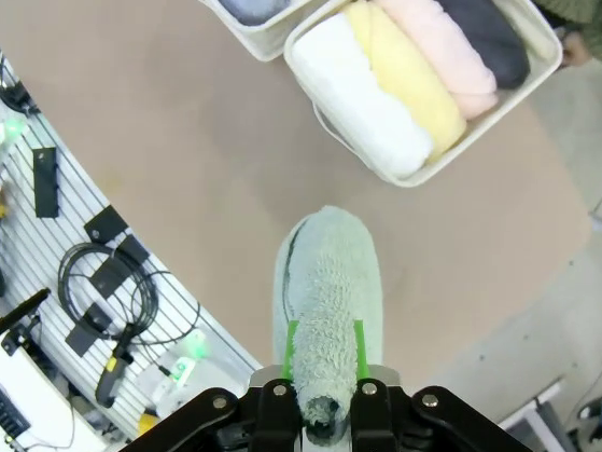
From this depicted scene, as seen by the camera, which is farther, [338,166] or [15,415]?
[15,415]

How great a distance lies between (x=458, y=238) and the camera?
0.561m

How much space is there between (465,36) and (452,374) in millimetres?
1581

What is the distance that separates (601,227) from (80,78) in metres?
1.336

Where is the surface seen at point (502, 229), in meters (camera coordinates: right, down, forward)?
(0.313, 0.003, 0.555)

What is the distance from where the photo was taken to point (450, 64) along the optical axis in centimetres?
43.2

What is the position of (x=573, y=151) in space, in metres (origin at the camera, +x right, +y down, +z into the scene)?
(1.167, -0.333, 1.380)

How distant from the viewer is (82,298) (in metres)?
0.762

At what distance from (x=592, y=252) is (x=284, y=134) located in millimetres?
1682

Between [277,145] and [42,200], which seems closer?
[277,145]

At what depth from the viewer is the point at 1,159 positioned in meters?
0.694

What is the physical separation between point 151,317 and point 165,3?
58.9 centimetres

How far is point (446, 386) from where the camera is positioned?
5.345 feet

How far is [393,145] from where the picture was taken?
1.400ft

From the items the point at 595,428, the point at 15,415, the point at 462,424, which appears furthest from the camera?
the point at 595,428

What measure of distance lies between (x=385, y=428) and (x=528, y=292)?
24.09 inches

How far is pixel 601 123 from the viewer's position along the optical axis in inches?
52.88

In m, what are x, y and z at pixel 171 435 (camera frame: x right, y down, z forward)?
(-0.033, 0.053, 0.086)

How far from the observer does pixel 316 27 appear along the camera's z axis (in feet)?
1.306

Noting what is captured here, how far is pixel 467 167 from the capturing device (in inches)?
21.11

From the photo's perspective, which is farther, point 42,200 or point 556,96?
point 556,96

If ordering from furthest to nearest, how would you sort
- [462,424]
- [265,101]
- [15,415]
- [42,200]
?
1. [15,415]
2. [42,200]
3. [265,101]
4. [462,424]

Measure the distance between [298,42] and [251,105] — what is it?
153mm
